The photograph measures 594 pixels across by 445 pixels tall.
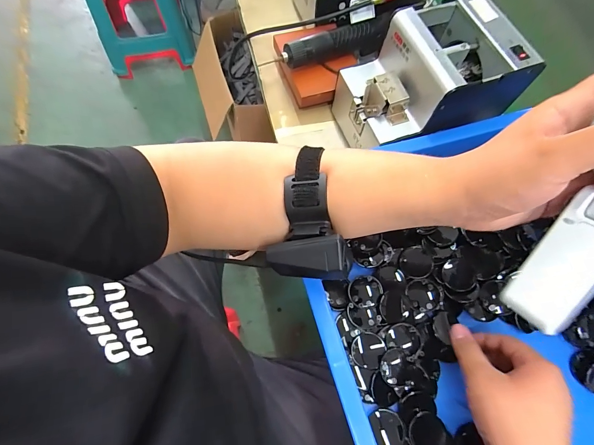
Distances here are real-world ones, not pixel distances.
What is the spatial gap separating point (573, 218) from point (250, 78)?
94.4 centimetres

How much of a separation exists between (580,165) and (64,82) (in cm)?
190.9

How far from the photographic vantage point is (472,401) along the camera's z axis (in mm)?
275

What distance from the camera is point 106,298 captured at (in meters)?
0.243

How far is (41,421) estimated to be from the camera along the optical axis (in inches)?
6.04

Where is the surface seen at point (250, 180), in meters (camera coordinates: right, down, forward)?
(-0.040, -0.036, 0.274)

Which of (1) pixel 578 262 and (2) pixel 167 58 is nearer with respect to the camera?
(1) pixel 578 262

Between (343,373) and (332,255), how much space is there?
0.437ft

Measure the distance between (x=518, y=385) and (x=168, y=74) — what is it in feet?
5.257

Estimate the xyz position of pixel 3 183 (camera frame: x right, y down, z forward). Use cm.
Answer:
(-19.2, -2.5, 20.8)

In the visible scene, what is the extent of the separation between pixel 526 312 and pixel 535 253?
0.148ft

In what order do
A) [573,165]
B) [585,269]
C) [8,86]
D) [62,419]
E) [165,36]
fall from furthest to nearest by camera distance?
[8,86]
[165,36]
[585,269]
[573,165]
[62,419]

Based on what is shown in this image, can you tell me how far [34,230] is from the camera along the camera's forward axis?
21.4 cm

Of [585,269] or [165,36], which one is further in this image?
[165,36]

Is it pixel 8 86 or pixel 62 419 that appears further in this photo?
pixel 8 86

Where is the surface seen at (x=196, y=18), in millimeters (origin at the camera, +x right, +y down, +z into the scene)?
(-522, -1053, 1658)

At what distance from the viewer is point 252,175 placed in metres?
0.276

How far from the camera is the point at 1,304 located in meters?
0.180

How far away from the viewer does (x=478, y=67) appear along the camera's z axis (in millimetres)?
399

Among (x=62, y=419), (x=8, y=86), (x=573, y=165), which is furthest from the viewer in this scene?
(x=8, y=86)

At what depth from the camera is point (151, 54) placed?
1.345 m

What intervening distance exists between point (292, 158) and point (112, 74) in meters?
1.536

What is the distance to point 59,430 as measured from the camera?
15.7 cm
